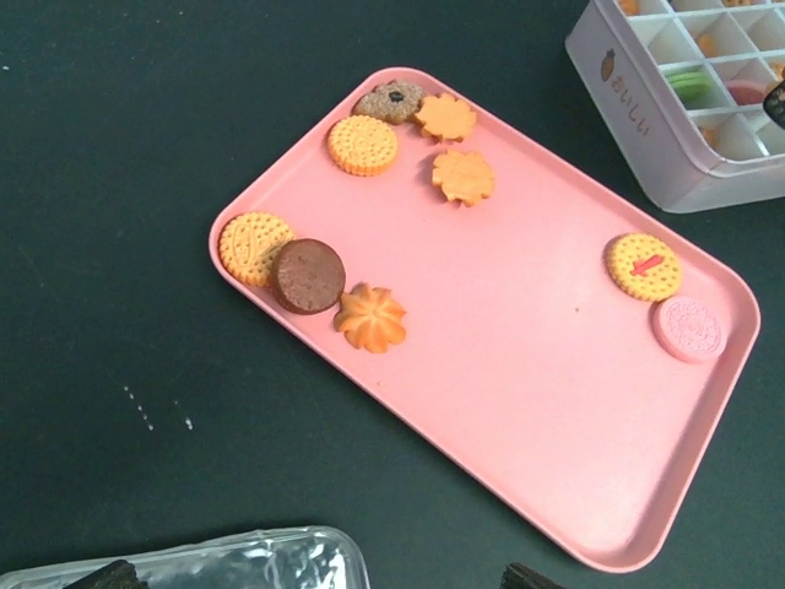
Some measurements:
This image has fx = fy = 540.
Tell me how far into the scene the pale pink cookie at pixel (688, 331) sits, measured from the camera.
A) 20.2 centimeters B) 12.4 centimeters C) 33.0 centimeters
C
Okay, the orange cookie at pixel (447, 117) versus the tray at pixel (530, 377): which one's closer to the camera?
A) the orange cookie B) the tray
B
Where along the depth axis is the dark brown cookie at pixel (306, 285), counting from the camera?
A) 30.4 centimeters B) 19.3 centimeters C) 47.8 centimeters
A
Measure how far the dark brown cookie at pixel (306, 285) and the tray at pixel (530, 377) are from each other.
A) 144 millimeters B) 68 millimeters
A
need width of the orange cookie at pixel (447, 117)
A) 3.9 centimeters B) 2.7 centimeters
A
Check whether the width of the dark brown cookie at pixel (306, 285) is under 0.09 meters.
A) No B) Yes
B
